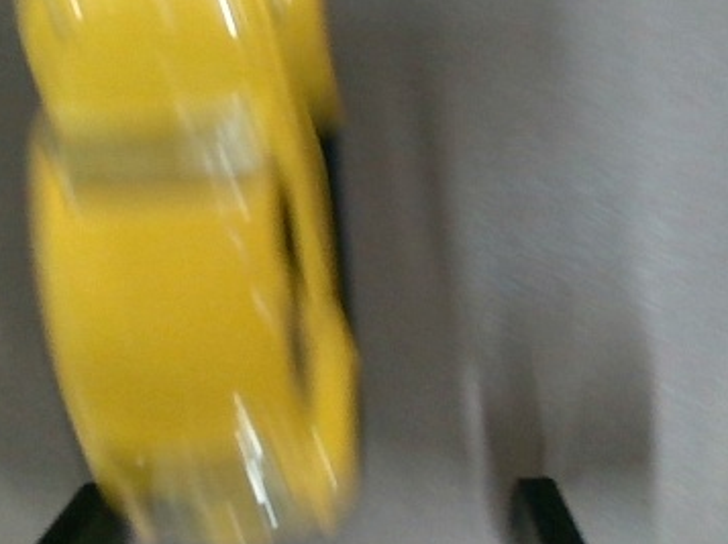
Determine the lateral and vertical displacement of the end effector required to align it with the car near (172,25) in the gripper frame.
Left: 16 millimeters, up: 91 millimeters.
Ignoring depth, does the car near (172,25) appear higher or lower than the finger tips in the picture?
Higher.
